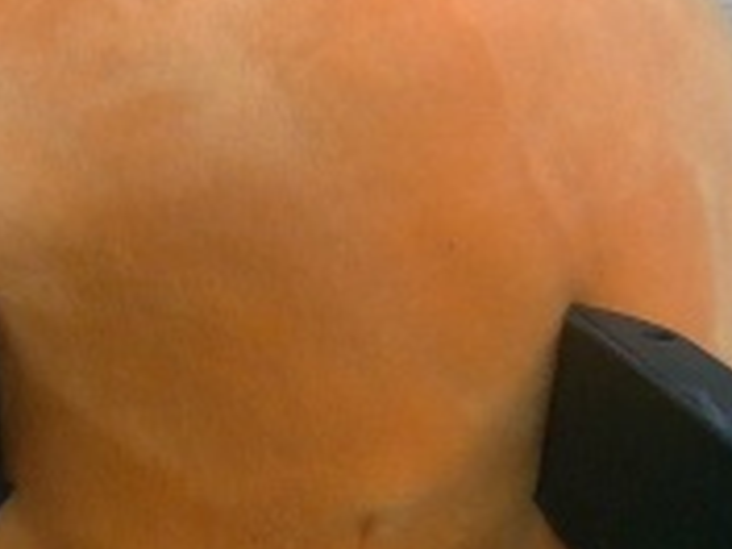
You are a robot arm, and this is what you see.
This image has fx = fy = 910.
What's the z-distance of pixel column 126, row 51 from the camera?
0.094m

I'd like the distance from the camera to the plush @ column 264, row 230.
0.094m

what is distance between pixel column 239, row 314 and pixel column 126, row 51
0.030m

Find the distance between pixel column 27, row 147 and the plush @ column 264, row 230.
0.027m

